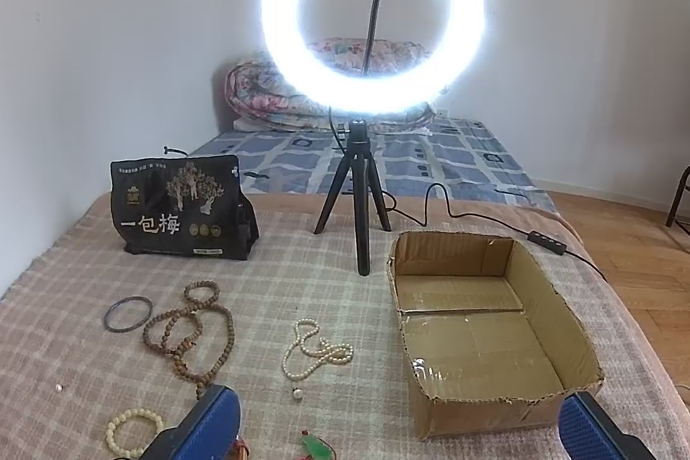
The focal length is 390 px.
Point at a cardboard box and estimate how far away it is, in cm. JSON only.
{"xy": [495, 345], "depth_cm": 40.5}
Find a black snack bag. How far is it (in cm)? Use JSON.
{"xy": [185, 207], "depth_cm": 48.7}
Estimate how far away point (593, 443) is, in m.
0.081
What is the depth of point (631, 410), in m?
0.333
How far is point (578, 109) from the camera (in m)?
1.612
